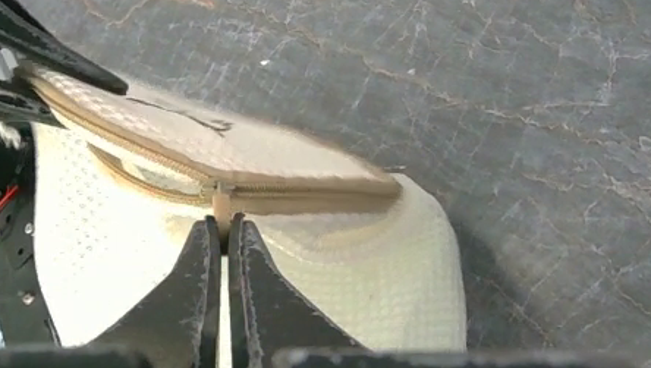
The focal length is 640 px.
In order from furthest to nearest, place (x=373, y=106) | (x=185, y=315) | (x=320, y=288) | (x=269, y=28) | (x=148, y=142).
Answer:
1. (x=269, y=28)
2. (x=373, y=106)
3. (x=320, y=288)
4. (x=148, y=142)
5. (x=185, y=315)

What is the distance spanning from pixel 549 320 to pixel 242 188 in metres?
0.174

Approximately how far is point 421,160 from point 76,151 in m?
0.190

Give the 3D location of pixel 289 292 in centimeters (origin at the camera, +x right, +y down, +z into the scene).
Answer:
(-0.6, 1.7, 9.9)

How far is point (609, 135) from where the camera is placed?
0.298 metres

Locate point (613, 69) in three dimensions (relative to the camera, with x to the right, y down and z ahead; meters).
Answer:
(0.129, -0.052, 0.306)

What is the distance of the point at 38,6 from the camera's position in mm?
596

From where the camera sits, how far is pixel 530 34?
332mm

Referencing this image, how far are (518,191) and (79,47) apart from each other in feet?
1.300

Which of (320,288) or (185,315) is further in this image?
(320,288)

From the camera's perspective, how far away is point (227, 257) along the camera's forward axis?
0.396ft

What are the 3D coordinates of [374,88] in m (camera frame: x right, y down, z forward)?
(0.027, -0.054, 0.366)

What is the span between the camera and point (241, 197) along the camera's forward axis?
0.167m

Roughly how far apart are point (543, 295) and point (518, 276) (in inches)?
0.51

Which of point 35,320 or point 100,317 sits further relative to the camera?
point 35,320

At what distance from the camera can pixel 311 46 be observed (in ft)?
1.313

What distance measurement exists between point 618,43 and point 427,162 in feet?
0.332

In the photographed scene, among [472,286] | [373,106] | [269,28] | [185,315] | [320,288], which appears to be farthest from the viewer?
[269,28]

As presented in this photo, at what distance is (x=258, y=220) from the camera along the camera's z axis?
0.173 metres

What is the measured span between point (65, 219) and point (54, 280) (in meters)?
0.025

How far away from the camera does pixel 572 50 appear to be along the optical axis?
0.319 m

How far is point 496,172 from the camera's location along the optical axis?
0.317 m

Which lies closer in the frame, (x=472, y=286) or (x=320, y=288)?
(x=320, y=288)
